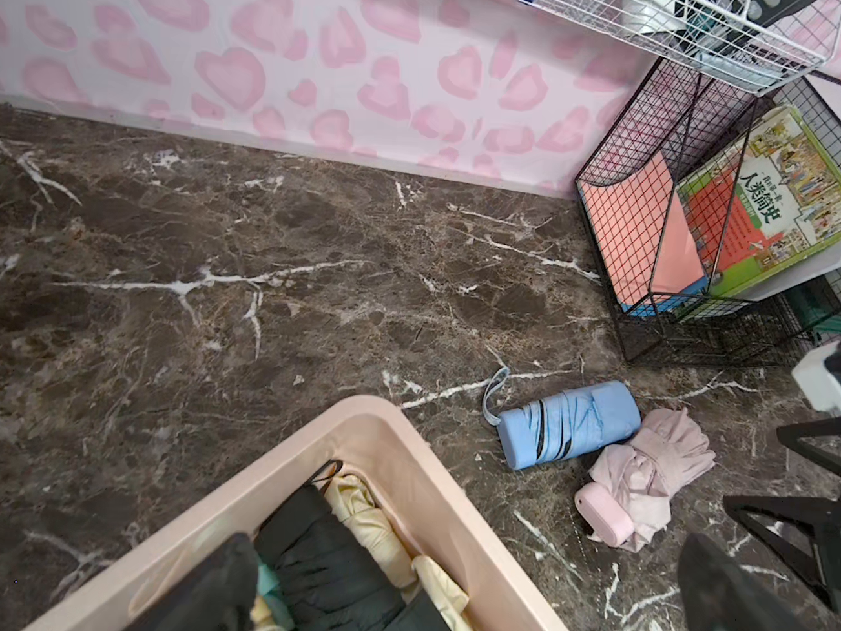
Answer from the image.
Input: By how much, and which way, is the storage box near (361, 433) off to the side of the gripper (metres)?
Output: 0.070 m left or so.
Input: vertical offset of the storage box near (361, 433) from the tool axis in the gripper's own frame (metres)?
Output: You'd move 0.114 m down.
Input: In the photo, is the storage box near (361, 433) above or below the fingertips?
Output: The storage box near (361, 433) appears above the fingertips in the photo.
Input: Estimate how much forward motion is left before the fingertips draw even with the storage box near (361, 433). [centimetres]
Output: Around 16.5 cm to go.
